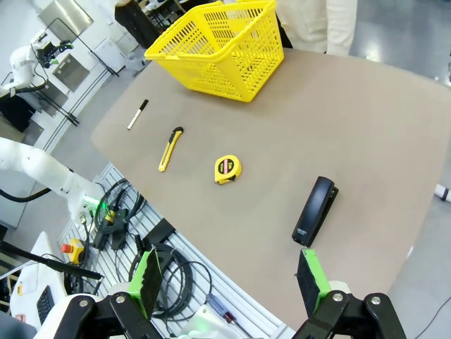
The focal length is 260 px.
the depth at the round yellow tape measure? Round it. About 55 cm
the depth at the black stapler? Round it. About 39 cm
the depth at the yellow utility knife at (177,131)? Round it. About 71 cm
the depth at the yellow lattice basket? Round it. About 80 cm
